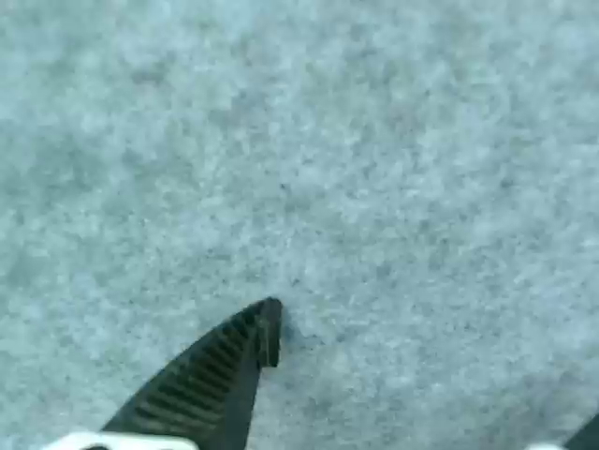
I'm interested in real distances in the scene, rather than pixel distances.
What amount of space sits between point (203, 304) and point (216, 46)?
0.216ft

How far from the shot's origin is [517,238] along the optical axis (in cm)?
10.8

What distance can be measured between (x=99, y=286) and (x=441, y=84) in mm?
101

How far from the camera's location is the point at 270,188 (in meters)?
0.10

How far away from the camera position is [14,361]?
0.12 meters

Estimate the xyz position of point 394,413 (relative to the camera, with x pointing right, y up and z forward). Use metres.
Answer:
(0.026, -0.057, 0.128)

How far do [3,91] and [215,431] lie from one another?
0.09 metres

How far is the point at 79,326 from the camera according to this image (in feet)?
0.39

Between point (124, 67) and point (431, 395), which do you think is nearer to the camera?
point (124, 67)

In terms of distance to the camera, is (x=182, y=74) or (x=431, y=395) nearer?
(x=182, y=74)

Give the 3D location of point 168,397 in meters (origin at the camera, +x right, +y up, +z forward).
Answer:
(-0.028, -0.034, 0.083)

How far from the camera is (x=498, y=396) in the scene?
4.91 inches

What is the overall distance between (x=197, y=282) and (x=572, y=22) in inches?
4.24

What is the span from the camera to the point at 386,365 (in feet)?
0.40

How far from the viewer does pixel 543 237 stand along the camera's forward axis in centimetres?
10.8

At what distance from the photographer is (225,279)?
11.4cm

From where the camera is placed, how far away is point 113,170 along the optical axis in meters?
0.10

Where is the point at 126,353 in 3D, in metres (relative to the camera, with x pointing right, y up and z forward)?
(-0.053, -0.037, 0.122)

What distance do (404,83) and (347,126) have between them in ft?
0.05

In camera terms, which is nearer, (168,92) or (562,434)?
(168,92)

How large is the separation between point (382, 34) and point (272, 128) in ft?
0.10
